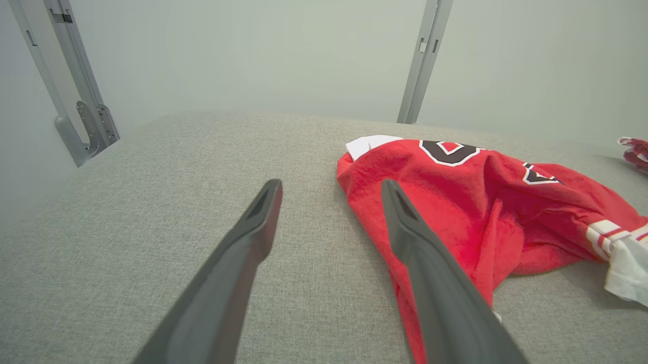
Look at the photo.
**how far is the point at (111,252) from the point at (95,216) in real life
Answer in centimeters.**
5.4 cm

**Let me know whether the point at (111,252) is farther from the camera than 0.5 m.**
Nope

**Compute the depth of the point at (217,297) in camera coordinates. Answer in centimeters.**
6.2 cm

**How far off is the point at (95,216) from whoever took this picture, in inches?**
8.8 in

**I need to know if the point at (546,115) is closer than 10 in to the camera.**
Nope

